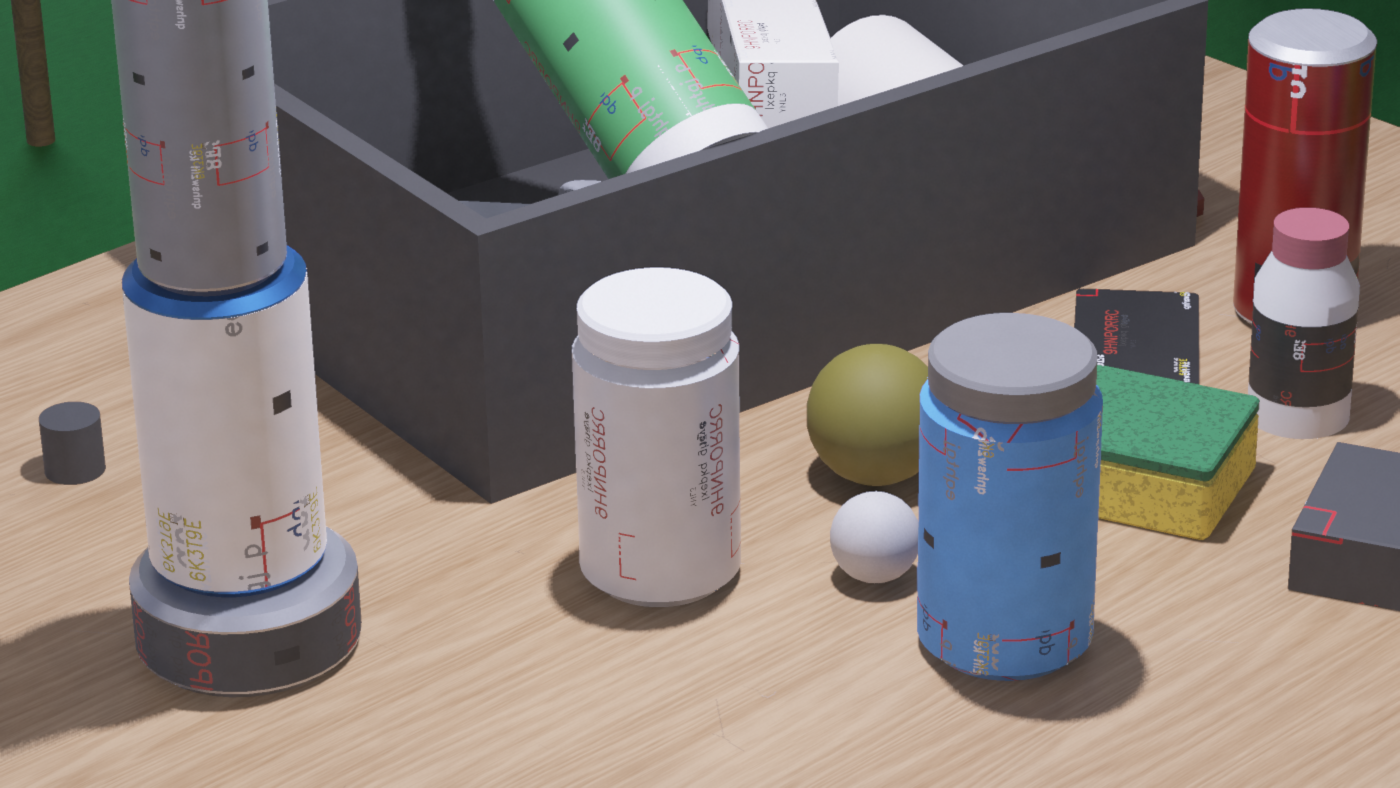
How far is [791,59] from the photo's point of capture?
1.567 meters

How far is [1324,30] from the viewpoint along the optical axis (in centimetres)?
156.0

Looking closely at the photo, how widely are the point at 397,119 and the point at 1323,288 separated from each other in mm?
449

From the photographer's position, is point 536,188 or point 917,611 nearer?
point 917,611

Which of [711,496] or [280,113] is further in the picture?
[280,113]

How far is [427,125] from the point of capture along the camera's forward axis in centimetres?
171.6

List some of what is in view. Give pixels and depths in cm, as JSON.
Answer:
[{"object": "cylinder", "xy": [72, 443], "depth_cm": 150.1}, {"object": "can", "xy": [1302, 131], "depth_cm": 155.4}]

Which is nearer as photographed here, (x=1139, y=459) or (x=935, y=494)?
(x=935, y=494)

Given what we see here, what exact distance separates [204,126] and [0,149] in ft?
7.891

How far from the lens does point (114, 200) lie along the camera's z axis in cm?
351.6

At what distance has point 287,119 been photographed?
153.9 centimetres

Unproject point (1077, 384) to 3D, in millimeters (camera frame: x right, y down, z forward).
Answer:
(134, -3, 1319)

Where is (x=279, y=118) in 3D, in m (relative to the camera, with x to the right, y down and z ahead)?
(-0.175, -0.114, 1.545)

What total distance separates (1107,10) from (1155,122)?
0.064 m

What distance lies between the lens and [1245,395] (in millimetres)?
1492

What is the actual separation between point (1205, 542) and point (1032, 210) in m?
0.214

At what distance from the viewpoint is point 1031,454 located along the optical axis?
4.329 ft

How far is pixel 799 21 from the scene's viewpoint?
1.628 m
